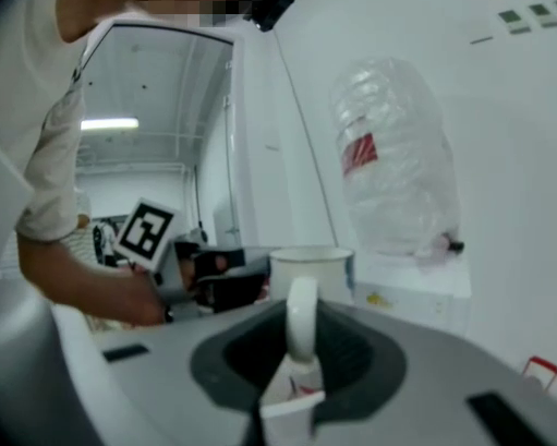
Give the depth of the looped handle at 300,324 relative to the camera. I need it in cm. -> 9.0 cm
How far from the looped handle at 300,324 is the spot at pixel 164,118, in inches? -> 152.4 in
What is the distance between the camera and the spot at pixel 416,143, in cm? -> 20.1 cm
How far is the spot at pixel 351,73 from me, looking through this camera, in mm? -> 260 mm
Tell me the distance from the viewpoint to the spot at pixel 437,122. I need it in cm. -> 21.2 cm
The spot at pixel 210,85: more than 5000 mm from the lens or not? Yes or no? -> no
